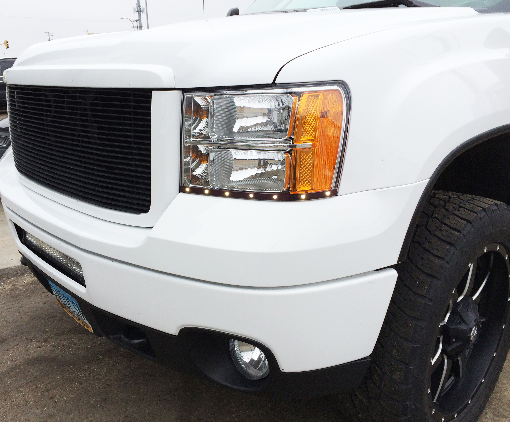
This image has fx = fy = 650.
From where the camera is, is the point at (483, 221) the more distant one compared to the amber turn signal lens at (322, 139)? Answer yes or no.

Yes

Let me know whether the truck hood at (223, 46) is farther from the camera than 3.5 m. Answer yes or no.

No

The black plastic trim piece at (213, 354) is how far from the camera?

About 1.96 m

